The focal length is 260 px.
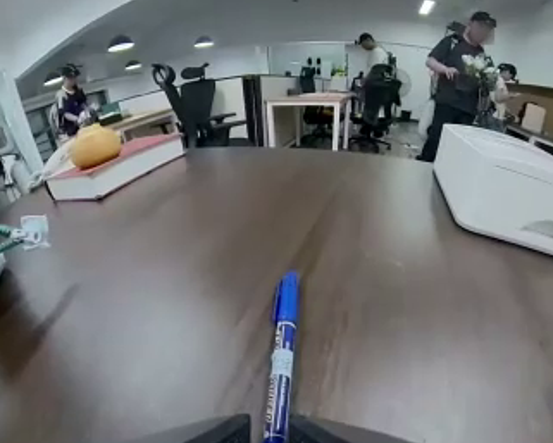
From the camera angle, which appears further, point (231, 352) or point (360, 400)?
point (231, 352)

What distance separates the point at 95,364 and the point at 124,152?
1.522 ft

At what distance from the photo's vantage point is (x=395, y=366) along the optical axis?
119mm

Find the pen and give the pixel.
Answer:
(278, 352)

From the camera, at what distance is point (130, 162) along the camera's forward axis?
0.464m

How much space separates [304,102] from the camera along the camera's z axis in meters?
2.699

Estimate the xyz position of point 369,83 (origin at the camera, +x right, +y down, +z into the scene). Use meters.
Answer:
(1.207, -1.870, 3.331)

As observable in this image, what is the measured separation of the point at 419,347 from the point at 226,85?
9.606 ft

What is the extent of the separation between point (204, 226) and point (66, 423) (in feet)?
0.696

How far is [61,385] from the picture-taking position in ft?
0.348

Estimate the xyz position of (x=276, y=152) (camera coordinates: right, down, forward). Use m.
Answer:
(0.000, -0.145, 0.555)

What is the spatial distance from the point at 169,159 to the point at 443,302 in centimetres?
57.9

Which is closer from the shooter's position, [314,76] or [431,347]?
[431,347]

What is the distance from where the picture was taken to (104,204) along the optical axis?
37.2 cm

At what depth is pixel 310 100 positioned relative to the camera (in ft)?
8.938

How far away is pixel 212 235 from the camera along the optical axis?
254mm

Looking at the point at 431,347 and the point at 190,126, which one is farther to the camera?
the point at 190,126

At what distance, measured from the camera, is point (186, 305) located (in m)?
0.167
